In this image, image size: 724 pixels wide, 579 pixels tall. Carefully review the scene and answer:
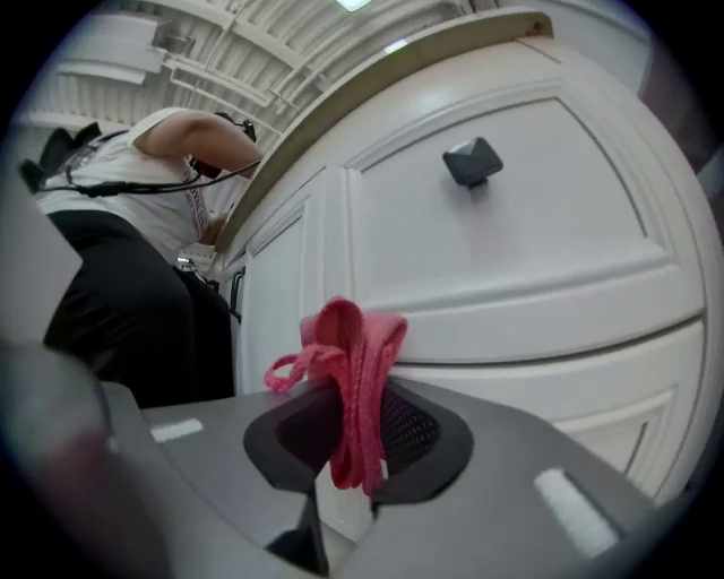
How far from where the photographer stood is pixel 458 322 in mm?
84

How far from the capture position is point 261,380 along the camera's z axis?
231mm

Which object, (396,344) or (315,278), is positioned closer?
(396,344)

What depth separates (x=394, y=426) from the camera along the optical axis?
0.078m

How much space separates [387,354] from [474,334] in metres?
0.050

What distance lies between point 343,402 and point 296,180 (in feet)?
0.957

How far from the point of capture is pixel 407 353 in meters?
0.098

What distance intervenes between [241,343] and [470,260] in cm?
38.6

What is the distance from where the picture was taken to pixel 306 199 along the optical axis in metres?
0.200

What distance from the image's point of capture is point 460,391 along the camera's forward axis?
76mm

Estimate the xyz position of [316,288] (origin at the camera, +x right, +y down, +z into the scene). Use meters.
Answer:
(-0.046, 0.000, 0.161)

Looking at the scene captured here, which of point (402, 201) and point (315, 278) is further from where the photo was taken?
point (315, 278)

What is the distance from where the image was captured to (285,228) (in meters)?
0.233

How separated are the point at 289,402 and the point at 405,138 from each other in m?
0.200

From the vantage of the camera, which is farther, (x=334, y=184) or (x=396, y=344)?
(x=334, y=184)

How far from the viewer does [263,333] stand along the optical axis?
239mm

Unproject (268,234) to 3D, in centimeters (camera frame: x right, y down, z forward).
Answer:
(-16.3, -9.2, 26.3)

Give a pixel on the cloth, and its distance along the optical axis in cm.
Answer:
(354, 374), 9.2 cm
